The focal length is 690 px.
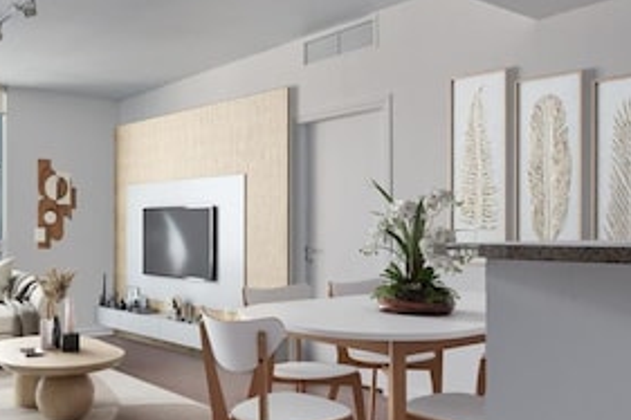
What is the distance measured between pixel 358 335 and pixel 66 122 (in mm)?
5941

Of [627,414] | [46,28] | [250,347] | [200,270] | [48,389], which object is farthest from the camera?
[200,270]

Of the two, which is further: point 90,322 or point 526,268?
point 90,322

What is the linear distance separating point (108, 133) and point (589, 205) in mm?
5380

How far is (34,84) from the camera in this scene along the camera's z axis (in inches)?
267

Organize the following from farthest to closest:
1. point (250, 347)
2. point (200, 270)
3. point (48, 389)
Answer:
point (200, 270), point (48, 389), point (250, 347)

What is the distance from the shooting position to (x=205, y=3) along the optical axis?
180 inches

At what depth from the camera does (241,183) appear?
5.95m

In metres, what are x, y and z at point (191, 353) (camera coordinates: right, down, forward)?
(-1.14, 1.32, 6.15)

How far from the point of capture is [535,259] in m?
1.51

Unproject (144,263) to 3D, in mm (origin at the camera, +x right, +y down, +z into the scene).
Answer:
(-1799, 564, 7005)

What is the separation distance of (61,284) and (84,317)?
3.32 metres

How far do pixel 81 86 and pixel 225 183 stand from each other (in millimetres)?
2095

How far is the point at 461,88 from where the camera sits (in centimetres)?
441

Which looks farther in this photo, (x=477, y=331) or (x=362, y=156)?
(x=362, y=156)

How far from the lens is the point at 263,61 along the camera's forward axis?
232 inches

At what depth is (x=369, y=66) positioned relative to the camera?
16.3 ft

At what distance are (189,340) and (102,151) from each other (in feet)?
8.68

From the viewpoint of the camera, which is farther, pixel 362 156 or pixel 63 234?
pixel 63 234

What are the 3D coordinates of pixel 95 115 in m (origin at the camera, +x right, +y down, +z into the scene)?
(-2.48, -1.05, 7.50)

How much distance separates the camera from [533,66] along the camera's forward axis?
413 centimetres

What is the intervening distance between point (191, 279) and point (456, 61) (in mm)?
3204

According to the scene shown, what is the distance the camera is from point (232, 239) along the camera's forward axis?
19.8 feet
